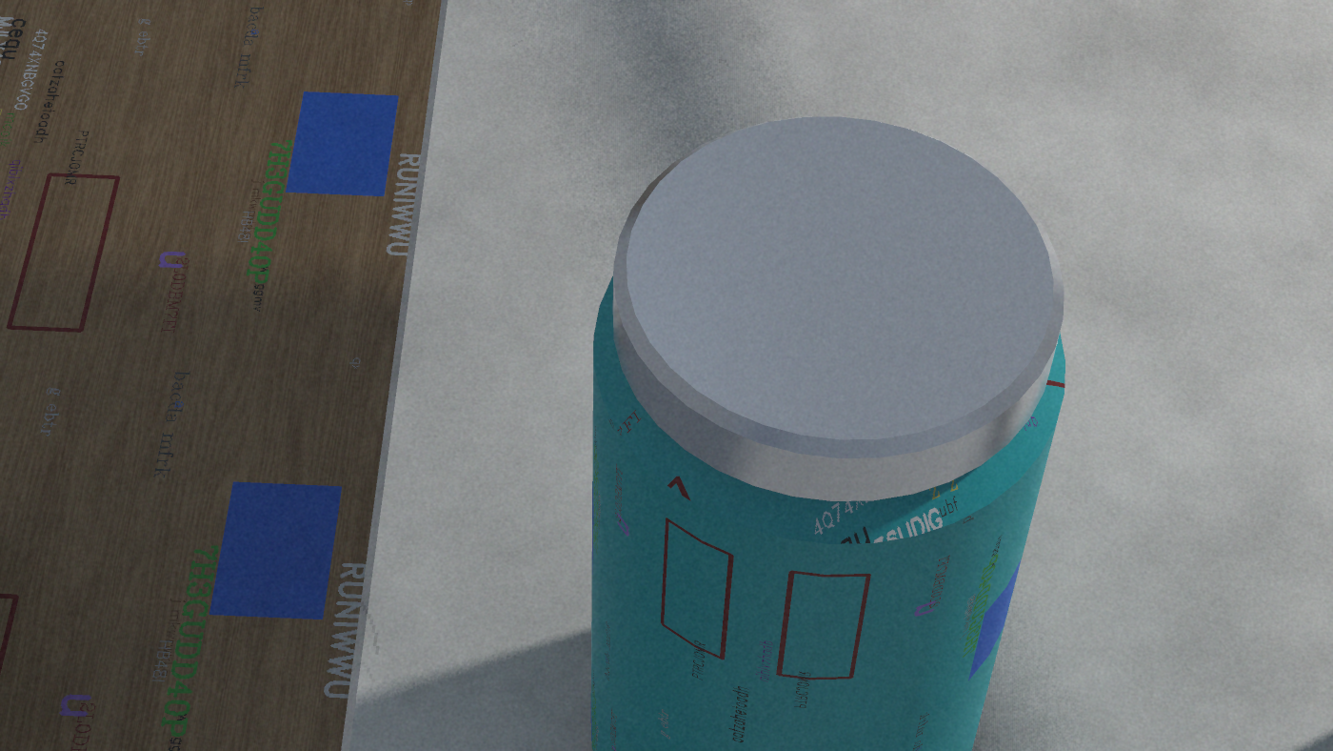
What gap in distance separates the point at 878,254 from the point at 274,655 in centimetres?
97.6

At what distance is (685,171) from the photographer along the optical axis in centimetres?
38.6

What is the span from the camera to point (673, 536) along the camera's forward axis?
0.380 metres

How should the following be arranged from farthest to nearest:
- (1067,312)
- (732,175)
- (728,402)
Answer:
(1067,312) > (732,175) > (728,402)

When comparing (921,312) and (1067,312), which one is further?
(1067,312)

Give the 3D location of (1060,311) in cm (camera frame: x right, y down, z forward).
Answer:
(6.2, -1.0, 37.1)

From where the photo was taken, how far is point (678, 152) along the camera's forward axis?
1.949 feet

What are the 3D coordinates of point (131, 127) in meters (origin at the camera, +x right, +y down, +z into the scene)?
(-0.351, -0.163, 1.550)

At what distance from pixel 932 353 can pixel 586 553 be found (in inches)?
6.72

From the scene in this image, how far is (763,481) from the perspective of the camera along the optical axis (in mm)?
361

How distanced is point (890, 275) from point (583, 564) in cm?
16.3

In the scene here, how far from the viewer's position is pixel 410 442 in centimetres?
53.5

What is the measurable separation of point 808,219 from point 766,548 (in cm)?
5.4

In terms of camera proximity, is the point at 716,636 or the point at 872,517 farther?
the point at 716,636

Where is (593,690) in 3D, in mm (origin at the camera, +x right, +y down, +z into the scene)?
(-14, 61, 461)

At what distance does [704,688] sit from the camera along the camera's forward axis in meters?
0.408

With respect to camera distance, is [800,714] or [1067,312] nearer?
[800,714]

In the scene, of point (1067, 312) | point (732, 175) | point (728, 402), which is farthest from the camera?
point (1067, 312)

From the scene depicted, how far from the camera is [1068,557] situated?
521 mm

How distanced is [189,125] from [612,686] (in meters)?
1.176

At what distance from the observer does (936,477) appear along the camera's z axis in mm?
362

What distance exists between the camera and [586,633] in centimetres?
50.5
